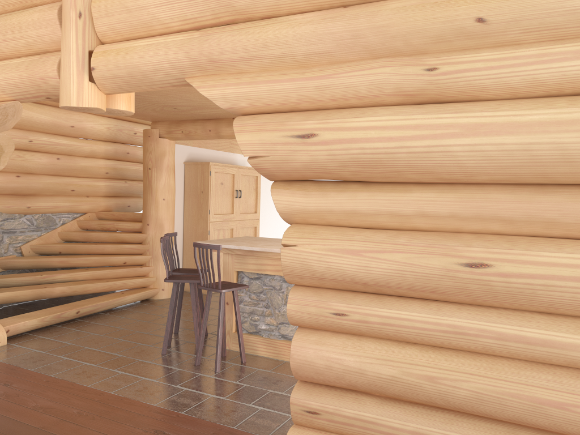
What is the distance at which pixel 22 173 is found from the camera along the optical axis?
788 centimetres

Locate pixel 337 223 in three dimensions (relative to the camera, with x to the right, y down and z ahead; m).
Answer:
(0.34, 0.04, 3.61)

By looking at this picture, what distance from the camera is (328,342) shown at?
3.54 m

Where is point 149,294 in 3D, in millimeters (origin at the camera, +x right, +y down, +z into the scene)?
(-2350, 1291, 8387)

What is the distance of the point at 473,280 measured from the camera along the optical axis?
3035mm

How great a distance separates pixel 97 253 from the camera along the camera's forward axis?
8.43 meters

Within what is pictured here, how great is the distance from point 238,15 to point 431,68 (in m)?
1.62

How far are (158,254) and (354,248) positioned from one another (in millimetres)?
5907

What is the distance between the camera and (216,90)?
155 inches

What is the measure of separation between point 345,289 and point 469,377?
983 millimetres

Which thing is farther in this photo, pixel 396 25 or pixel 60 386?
pixel 60 386

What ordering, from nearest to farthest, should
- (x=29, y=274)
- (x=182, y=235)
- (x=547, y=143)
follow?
1. (x=547, y=143)
2. (x=29, y=274)
3. (x=182, y=235)

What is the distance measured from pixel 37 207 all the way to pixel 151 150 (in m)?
2.02

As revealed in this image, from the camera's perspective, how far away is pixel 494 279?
2.98m

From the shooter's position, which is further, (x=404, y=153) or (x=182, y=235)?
(x=182, y=235)

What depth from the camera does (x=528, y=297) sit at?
9.61ft

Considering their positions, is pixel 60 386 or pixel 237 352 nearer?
pixel 60 386

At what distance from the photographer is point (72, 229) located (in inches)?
344

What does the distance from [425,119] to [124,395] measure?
3.50 meters

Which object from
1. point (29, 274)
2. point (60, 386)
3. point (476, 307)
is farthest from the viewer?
point (29, 274)

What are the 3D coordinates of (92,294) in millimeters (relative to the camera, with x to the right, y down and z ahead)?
(-3491, 1357, 8884)

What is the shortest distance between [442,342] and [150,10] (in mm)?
3479

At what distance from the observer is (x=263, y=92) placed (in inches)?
148
